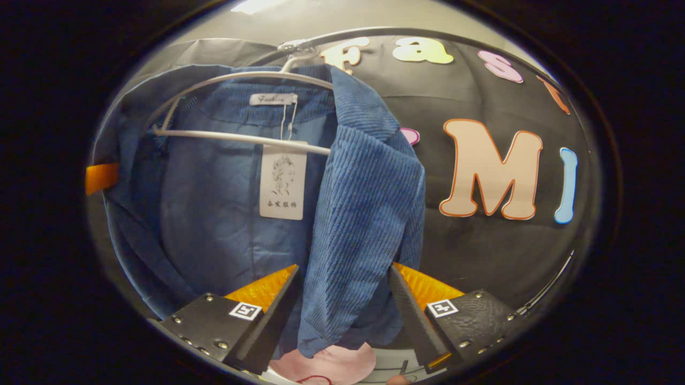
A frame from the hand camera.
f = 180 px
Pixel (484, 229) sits 0.354 meters from the camera.
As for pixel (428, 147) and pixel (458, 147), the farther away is pixel (428, 147).
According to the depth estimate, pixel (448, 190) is 0.394 meters from the camera.
